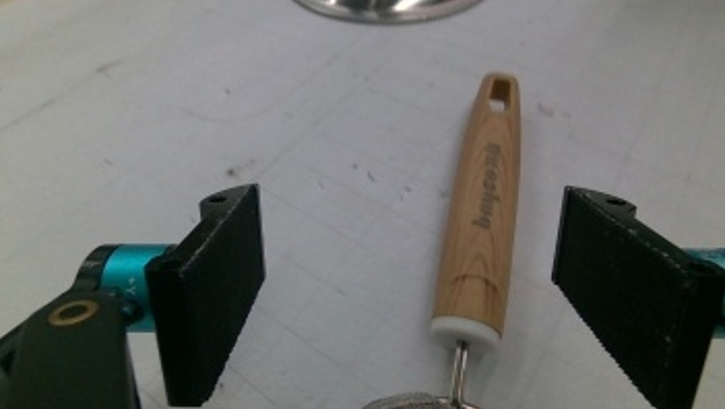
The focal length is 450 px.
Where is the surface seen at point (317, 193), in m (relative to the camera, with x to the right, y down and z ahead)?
(-0.019, -0.005, 0.185)

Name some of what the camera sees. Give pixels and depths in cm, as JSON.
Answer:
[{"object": "handle", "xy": [482, 217], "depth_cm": 15.0}]

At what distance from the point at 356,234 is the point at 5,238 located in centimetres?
13.8

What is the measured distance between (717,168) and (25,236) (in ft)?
0.930

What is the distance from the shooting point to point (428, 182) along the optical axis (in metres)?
0.187

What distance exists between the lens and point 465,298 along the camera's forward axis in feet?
0.439

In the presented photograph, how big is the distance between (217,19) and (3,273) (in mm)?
186

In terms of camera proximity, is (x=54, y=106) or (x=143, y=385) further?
(x=54, y=106)

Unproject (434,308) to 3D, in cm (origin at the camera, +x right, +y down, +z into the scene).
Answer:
(2.2, 3.2, 13.8)

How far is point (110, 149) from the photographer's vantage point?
0.677 ft

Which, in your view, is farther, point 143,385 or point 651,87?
point 651,87

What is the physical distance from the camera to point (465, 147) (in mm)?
176

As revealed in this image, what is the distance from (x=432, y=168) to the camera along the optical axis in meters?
0.192

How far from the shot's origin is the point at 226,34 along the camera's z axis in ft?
0.878

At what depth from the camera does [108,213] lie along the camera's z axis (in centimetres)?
18.2

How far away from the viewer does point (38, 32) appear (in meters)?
0.278

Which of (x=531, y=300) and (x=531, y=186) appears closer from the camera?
(x=531, y=300)

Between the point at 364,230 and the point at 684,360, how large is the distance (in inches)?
4.55
